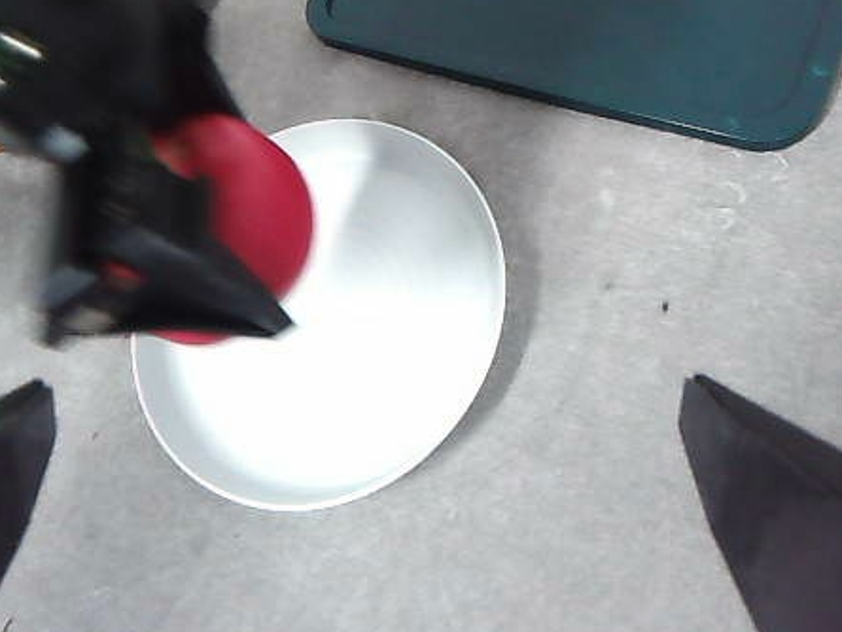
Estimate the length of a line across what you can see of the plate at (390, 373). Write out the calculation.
Actual span ≈ 18.4 cm
Edges: (220, 494), (449, 156)
Apparent span = √((449 − 220)² + (494 − 156)²) = 408 px
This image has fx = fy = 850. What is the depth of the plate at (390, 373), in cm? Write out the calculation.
Depth = focal length × actual span ÷ apparent span = 850 × 18.4 ÷ 408 = 38.3 cm
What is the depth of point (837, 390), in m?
0.322
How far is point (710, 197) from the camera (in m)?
0.369
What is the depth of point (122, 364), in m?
0.439
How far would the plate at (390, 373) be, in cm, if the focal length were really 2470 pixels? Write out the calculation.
Depth = focal length × actual span ÷ apparent span = 2470 × 18.4 ÷ 408 = 111.4 cm
